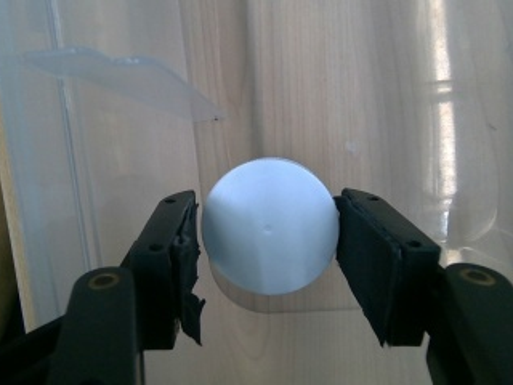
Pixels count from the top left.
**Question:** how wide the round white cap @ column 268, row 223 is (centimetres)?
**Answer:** 3.4

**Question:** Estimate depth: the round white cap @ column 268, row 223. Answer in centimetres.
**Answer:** 8.5

